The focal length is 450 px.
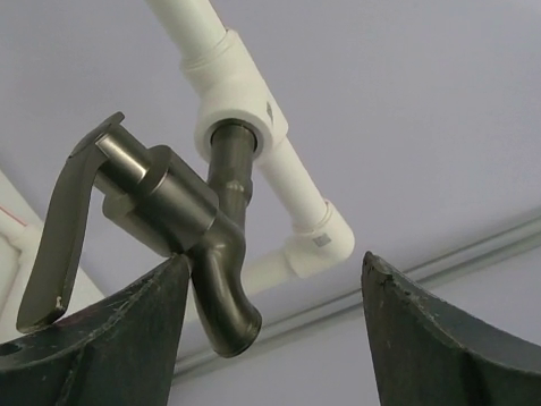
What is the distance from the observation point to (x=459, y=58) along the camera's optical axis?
0.515 m

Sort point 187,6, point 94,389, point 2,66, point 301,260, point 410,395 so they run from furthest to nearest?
point 2,66 > point 301,260 > point 187,6 > point 410,395 > point 94,389

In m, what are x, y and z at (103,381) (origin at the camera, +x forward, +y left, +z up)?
(0.081, 0.030, -0.032)

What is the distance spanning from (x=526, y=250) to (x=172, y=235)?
1.919 feet

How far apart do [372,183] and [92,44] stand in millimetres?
386

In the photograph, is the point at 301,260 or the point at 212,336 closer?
the point at 212,336

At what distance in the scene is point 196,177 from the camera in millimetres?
152

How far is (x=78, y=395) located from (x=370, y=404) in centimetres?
51.4

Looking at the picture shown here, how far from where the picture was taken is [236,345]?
0.478ft

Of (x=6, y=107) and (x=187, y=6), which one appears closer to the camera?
(x=187, y=6)

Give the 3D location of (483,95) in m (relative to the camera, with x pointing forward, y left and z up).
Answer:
(0.532, -0.260, 0.131)

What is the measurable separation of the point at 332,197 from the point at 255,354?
27.7 centimetres

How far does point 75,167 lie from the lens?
0.129 meters

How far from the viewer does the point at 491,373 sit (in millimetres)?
61

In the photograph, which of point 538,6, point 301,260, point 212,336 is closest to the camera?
point 212,336

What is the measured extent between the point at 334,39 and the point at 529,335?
1.331 feet

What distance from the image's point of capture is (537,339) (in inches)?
18.86

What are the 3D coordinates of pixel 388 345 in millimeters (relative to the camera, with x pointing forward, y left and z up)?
(116, -31, -38)

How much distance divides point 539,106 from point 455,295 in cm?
26.3

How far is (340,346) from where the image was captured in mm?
614

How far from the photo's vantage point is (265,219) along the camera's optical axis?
2.052 feet

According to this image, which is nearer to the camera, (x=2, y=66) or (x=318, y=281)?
(x=2, y=66)

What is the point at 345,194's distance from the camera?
1.962 feet
